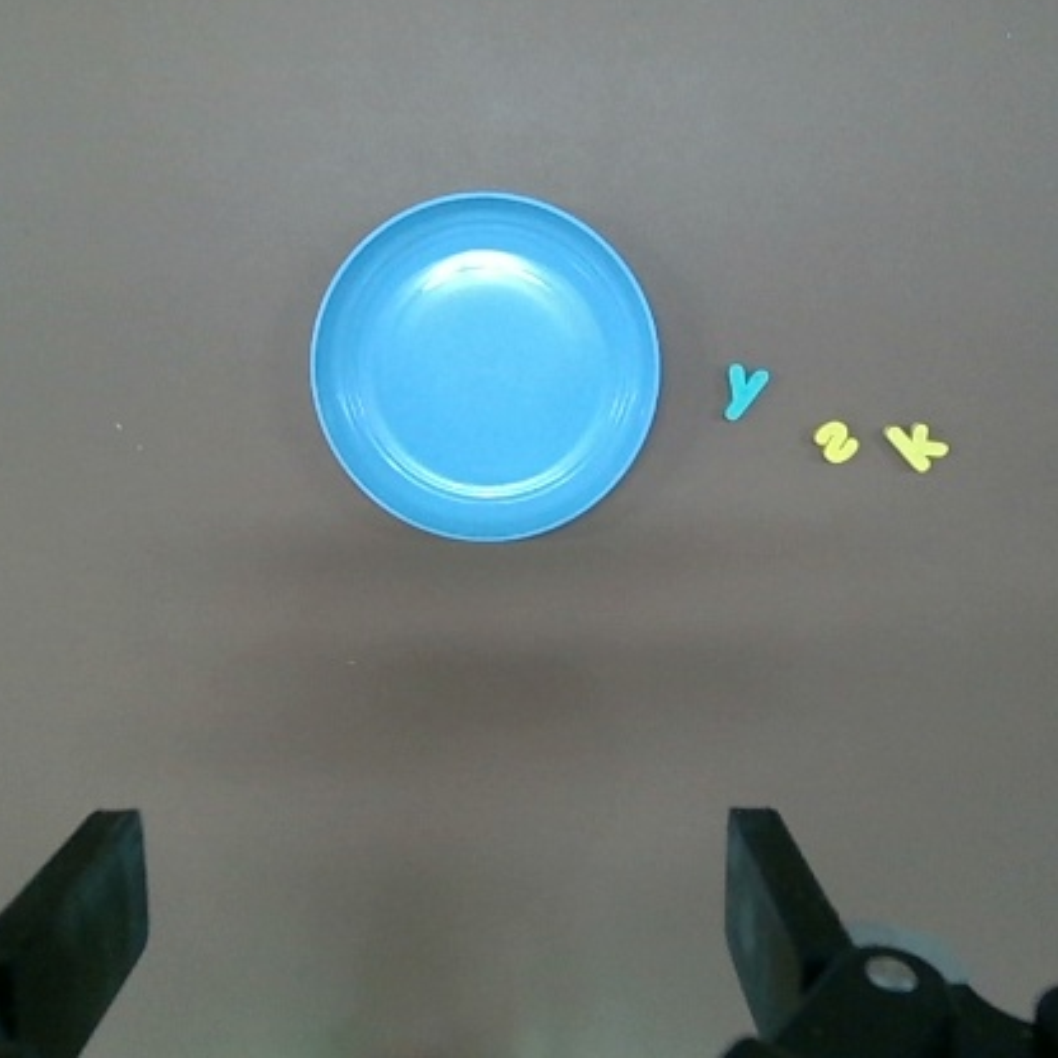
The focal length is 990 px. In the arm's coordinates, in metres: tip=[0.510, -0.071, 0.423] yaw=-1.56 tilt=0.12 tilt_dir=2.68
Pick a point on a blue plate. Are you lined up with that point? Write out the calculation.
Blue plate: pixel (484, 334)
Going straight down, the gripper lands at: (522, 427)
Error right in the image ≈ -0.021 m
Error up in the image ≈ 0.054 m
Image right, in the arm's axes = (cos(yaw), sin(yaw)) = (cos(-1.56), sin(-1.56)) = (0.011, -1.000)
Image up, in the arm's axes = (-sin(yaw), cos(yaw)) = (1.000, 0.011)
Move = error right · image right + error up · image up = -0.021 · (0.011, -1.000) + 0.054 · (1.000, 0.011) = (0.054, 0.022) m
Goal = tip + move = (0.510, -0.071) + (0.054, 0.022) = (0.564, -0.049) m
Distance to move = √(0.054² + 0.022²) = 0.058 m
Lined up (within 0.02 m)? 0.058 ≥ 0.02, so no
